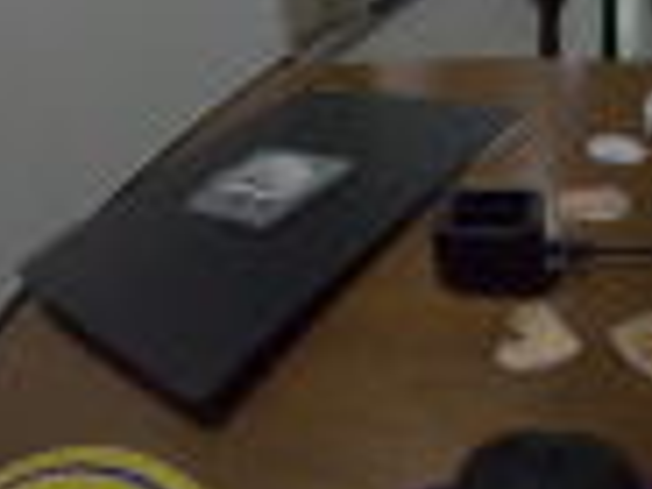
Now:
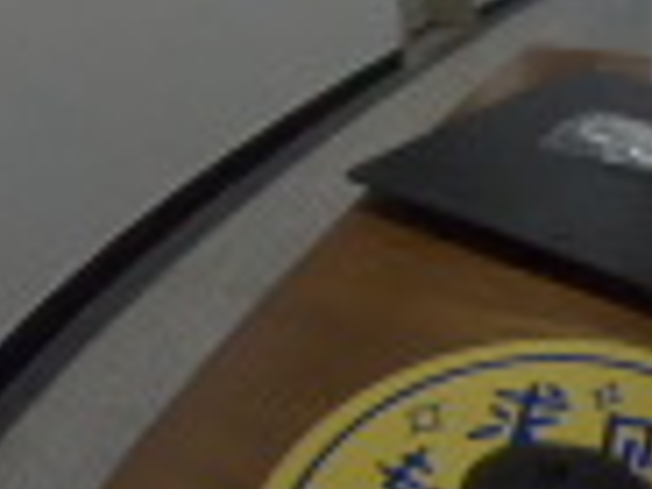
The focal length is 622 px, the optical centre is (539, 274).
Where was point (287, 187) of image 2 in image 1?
hidden
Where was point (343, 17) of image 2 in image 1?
[223, 35]
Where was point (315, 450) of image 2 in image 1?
out of view
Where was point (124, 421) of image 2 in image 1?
hidden
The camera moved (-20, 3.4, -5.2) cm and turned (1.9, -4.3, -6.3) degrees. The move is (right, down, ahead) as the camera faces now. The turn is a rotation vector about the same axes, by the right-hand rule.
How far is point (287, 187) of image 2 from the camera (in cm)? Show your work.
Match in image 1: hidden, so can't triangulate
Depth ≈ 198.5 cm
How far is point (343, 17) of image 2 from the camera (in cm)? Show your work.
Match in image 1: (223, 35)
Lens distortion: too large to triangulate
Depth ≈ 235.3 cm
